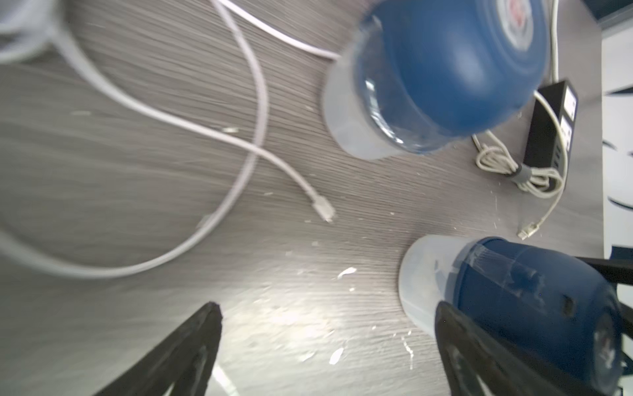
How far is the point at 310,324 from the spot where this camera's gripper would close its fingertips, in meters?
0.085

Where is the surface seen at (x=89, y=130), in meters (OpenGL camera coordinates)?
(-0.124, 0.030, -0.118)

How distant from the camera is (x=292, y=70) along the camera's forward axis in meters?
0.170

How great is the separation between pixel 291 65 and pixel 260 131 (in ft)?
0.185

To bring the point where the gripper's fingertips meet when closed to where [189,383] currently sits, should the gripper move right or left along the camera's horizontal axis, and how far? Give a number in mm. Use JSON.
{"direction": "left", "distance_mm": 48}

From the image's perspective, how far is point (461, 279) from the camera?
0.153m

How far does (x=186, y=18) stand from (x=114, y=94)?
2.47 inches

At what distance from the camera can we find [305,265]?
0.168m

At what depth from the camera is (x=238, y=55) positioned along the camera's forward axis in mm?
153

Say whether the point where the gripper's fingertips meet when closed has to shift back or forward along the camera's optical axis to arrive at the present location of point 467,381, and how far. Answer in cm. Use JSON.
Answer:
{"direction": "back", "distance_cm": 1.7}

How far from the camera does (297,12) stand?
17.5 centimetres

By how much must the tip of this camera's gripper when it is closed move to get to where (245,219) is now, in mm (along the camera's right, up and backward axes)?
(-52, 32, -55)

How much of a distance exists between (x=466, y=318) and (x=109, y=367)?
6.86 inches

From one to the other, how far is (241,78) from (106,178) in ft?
0.315

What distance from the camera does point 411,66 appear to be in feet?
0.324

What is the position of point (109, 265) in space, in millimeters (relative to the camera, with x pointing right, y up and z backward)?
(-114, -38, -119)

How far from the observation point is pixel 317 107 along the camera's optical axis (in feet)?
0.587

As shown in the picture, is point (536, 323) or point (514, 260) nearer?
point (536, 323)

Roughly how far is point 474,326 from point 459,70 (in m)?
0.092

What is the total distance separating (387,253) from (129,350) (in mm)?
187

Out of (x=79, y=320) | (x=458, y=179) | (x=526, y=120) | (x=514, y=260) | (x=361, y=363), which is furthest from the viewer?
(x=526, y=120)

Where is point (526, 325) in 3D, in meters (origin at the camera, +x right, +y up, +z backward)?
(0.107, -0.067, -0.116)

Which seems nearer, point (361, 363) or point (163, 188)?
point (163, 188)

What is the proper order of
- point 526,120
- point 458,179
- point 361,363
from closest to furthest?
point 361,363 → point 458,179 → point 526,120

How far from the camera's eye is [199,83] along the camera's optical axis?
142 mm

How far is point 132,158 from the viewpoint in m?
0.125
